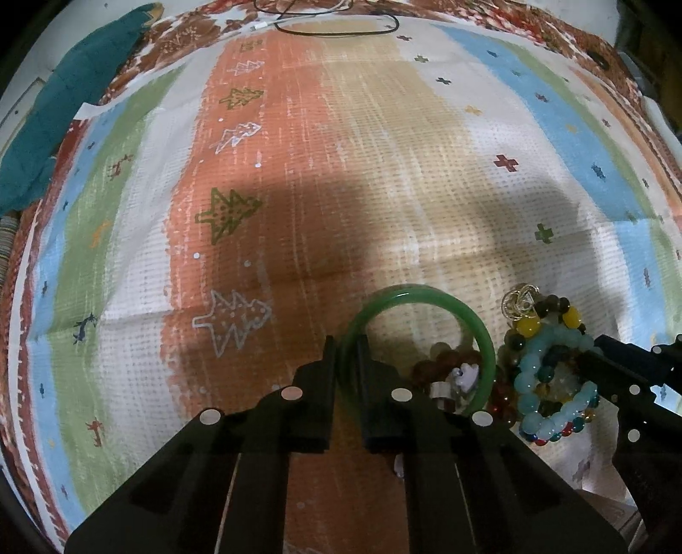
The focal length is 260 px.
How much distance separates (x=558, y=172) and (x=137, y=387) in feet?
1.087

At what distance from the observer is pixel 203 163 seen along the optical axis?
6.08 inches

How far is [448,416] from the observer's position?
0.070m

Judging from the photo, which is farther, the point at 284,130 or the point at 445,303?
the point at 284,130

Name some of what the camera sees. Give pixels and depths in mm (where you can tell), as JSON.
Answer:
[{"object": "striped cloth", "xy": [341, 149], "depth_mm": 153}, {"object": "gold ring charm", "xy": [518, 300]}, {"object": "dark red bead bracelet", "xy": [430, 369]}, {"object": "black cord", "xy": [336, 25]}, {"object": "teal cloth", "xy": [64, 107]}, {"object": "green bangle", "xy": [443, 298]}]

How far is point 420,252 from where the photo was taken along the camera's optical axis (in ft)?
0.427

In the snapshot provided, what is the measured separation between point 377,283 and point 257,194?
3.48 inches

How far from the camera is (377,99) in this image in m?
0.170

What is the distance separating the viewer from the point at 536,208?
0.136m

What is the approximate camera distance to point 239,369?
113 millimetres

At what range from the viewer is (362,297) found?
12.5 cm

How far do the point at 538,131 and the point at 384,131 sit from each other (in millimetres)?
154

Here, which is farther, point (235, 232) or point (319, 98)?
point (319, 98)

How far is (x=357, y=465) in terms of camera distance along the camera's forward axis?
0.099 metres

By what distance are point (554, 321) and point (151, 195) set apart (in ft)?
0.933

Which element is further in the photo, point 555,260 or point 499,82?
point 499,82

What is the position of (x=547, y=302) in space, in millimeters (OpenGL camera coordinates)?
(115, -12, -116)

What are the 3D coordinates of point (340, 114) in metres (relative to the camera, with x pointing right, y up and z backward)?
(-0.004, 0.122, -0.165)
